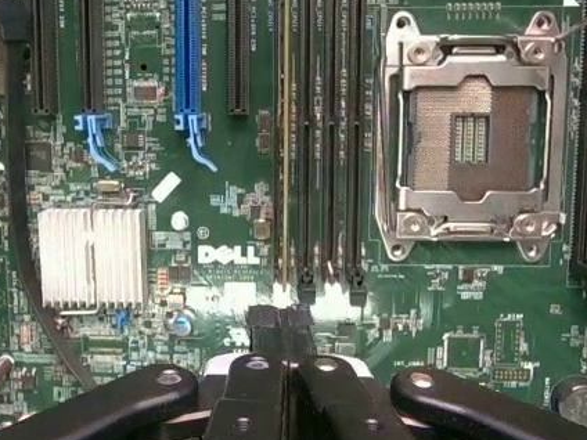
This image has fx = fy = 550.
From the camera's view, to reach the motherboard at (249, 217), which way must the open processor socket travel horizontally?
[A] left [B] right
[A]
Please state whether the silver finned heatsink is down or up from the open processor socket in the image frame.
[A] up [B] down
[B]
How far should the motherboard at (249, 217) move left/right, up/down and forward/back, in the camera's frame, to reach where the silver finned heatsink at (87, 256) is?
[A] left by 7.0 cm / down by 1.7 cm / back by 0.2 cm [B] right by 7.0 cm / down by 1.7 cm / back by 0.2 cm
[A]
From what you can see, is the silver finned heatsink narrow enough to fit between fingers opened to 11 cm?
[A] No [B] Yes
[B]
